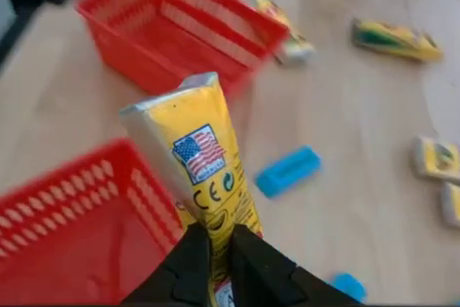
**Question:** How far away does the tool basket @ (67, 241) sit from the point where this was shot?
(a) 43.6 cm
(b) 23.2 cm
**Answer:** b

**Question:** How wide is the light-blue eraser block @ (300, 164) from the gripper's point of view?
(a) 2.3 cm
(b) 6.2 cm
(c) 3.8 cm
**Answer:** a

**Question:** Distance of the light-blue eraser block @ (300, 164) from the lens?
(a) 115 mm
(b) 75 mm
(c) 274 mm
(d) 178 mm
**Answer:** c

